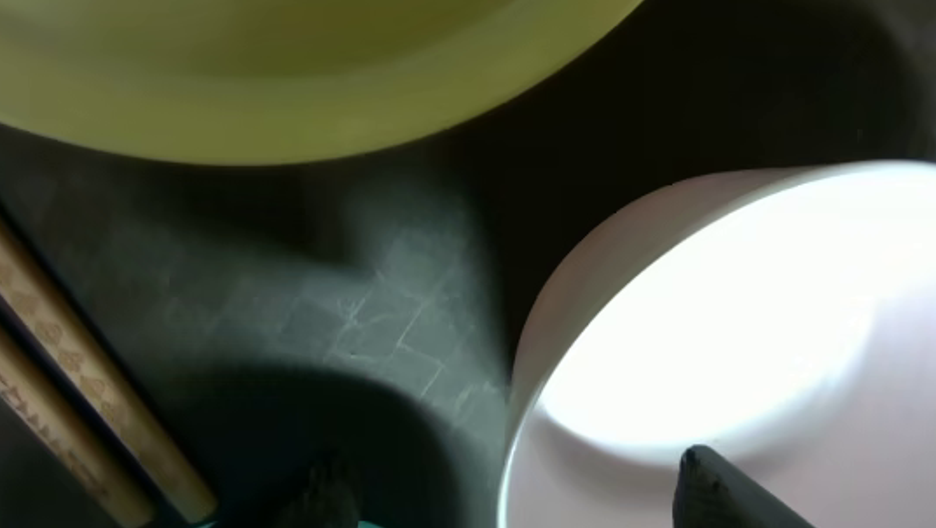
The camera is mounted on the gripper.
With the gripper as reference, the yellow plate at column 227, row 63 sits to the left.
Looking down the gripper's axis, the fingertips are behind the yellow plate by 38 mm.
